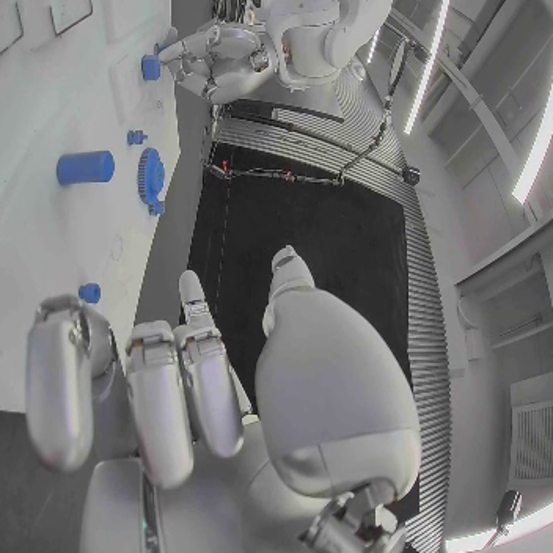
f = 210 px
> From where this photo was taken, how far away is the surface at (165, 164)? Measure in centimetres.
31.1
